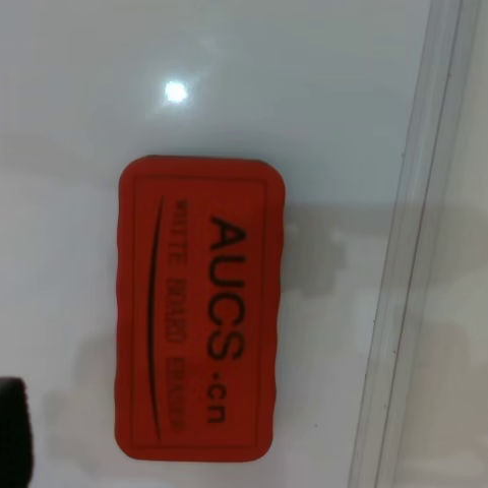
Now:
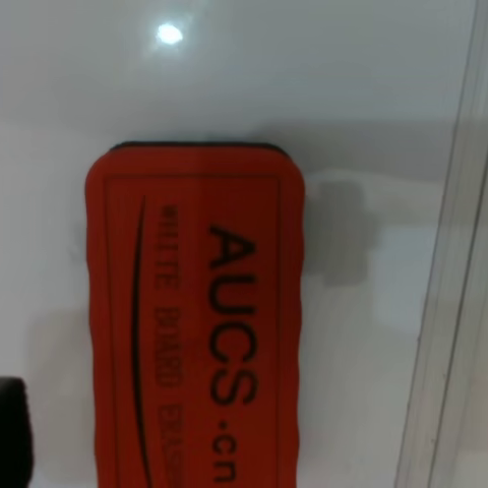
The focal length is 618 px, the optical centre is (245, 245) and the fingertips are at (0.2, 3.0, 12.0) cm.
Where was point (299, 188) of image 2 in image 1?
[281, 191]
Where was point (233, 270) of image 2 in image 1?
[228, 252]
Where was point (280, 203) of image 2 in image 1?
[266, 201]
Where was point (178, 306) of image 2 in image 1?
[185, 278]
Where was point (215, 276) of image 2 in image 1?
[214, 255]
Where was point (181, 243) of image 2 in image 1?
[189, 229]
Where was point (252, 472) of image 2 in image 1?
[238, 416]
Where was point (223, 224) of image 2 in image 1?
[221, 215]
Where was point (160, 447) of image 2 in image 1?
[166, 392]
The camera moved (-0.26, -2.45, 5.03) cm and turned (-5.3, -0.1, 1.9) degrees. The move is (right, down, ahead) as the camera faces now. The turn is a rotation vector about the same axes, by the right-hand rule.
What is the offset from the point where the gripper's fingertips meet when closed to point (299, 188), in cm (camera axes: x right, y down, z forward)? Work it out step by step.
Match in image 1: (281, 191)
Lens distortion: small
Corrected for the turn = (281, 191) rotated by (5.3, 0.1, -1.9) degrees = (280, 132)
Disparity in y = 132 - 188 = -56 px
Pixels from centre = 132 - 245 = -113 px
Depth = (focal length × move down - pixels from centre × move ahead) / disparity = (618 × (-2.45) - (-113) × 5.03) / (-56) = (-1514.1 - (-568.39)) / (-56) = -945.71 / (-56) = 16.9 cm
Right of the camera = (x - centre x) × depth / focal length = (299 - 245) × 16.9 / 618 = 1.5 cm
Down from the camera = (y - centre y) × depth / focal length = (188 - 245) × 16.9 / 618 = -1.6 cm
Offset = (right, down, depth) - fingertips = (1.5, -1.6, 16.9) - (0.2, 3.0, 12.0) = (1.3, -4.6, 4.9) cm
Would closing now pinch that exact spot? no
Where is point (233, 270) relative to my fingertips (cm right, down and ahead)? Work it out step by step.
Match in image 1: (228, 252)
Lens distortion: small
Corrected for the turn = (228, 252) rotated by (5.3, 0.1, -1.9) degrees = (228, 195)
Disparity in y = 195 - 270 = -75 px
Pixels from centre = 195 - 245 = -50 px
Depth = (focal length × move down - pixels from centre × move ahead) / disparity = (618 × (-2.45) - (-50) × 5.03) / (-75) = (-1514.1 - (-251.5)) / (-75) = -1262.6 / (-75) = 16.8 cm
Right of the camera = (x - centre x) × depth / focal length = (233 - 245) × 16.8 / 618 = -0.3 cm
Down from the camera = (y - centre y) × depth / focal length = (270 - 245) × 16.8 / 618 = 0.7 cm
Offset = (right, down, depth) - fingertips = (-0.3, 0.7, 16.8) - (0.2, 3.0, 12.0) = (-0.5, -2.3, 4.8) cm
Would closing now pinch that exact spot? no
